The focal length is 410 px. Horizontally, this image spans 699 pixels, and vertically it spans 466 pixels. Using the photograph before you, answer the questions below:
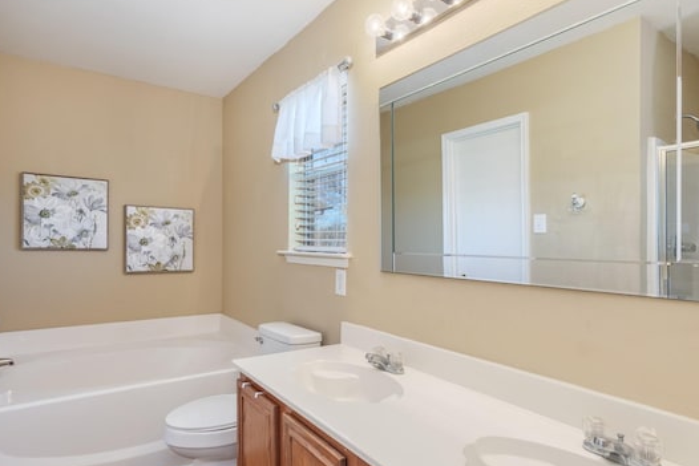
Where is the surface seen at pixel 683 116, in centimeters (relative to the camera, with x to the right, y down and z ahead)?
(74, -26, 97)

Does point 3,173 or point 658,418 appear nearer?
point 658,418

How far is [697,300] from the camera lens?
3.03 ft

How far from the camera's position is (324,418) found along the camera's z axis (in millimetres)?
1090

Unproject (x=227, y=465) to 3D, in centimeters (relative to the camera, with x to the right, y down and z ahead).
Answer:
(-59, 113, 192)

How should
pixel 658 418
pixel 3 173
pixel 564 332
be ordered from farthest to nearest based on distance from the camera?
pixel 3 173
pixel 564 332
pixel 658 418

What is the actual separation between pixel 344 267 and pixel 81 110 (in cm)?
230

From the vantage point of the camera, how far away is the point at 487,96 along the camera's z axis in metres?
1.41

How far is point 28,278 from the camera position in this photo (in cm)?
262

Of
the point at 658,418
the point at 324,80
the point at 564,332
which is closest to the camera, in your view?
the point at 658,418

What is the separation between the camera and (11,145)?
8.53 feet

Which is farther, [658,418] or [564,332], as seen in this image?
[564,332]

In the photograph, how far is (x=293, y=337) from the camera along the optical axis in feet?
6.55

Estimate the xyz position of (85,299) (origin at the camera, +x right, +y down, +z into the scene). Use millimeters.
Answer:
(-1883, 475, 2828)

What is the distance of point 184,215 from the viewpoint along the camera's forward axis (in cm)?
325

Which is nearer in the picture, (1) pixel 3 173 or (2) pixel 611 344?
(2) pixel 611 344

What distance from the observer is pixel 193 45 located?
2541mm

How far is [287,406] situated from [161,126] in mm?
2670

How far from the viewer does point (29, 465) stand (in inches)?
72.8

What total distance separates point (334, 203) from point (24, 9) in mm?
1918

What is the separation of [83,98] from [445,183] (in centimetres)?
269

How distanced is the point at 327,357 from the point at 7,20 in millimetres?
2515

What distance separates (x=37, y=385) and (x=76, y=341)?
0.41 m
